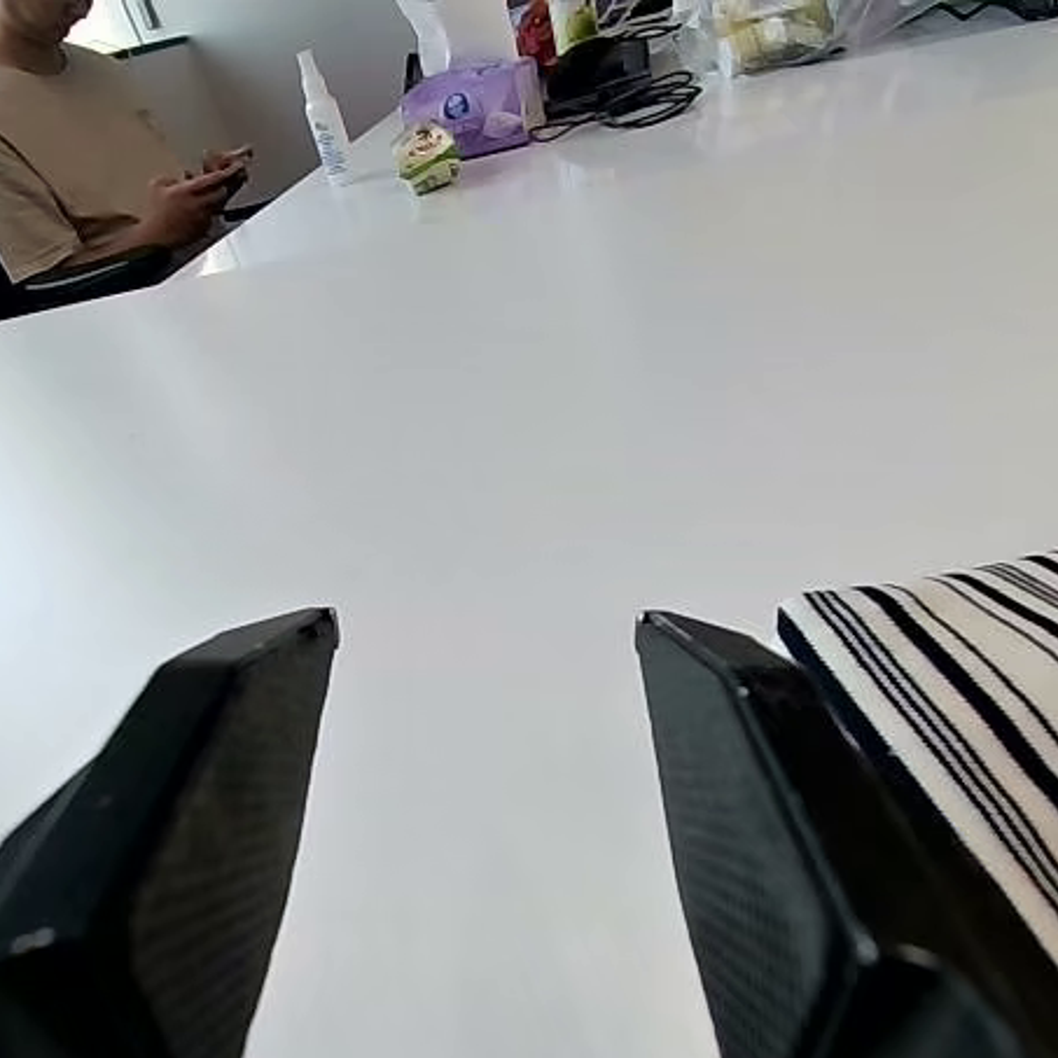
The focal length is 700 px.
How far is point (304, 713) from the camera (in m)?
0.09
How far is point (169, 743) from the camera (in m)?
0.06
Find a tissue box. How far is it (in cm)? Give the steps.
Pixel: (489, 106)
Edge pixels: (404, 122), (540, 101)
Span in pixels = √((540 − 404)² + (122 − 101)²) = 138 px
Real span ≈ 13.2 cm
Distance from the camera = focal length × real span / span in pixels = 700 × 13.2 / 138 = 67.0 cm
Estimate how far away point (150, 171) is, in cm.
116.1
